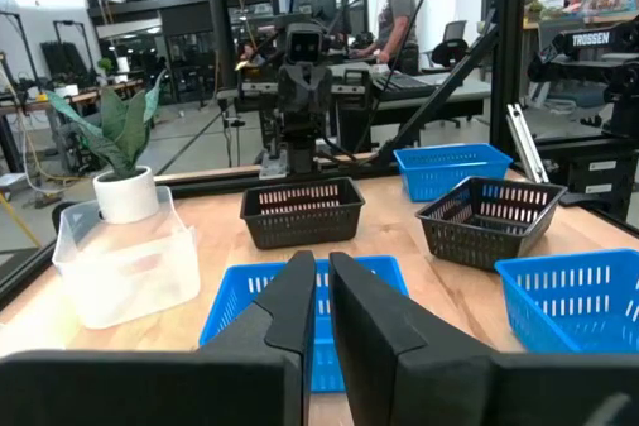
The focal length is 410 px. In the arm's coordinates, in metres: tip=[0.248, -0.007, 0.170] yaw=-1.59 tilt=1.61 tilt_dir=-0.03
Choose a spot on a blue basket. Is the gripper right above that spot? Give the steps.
Blue basket: at (248, 278)
Where the gripper would land: below the image
Error right in the image ≈ -0.059 m
Error up in the image ≈ 0.243 m
Image right, in the arm's axes = (cos(yaw), sin(yaw)) = (cos(-1.59), sin(-1.59)) = (-0.019, -1.000)
Image up, in the arm's axes = (-sin(yaw), cos(yaw)) = (1.000, -0.019)
Move = error right × image right + error up × image up = -0.059 × (-0.019, -1.000) + 0.243 × (1.000, -0.019) = (0.244, 0.054) m
New position = tip + move = (0.248, -0.007) + (0.244, 0.054) = (0.492, 0.047) m
Length of the move = √(0.244² + 0.054²) = 0.250 m
Lined up (within 0.02 m)? 0.250 ≥ 0.02, so no
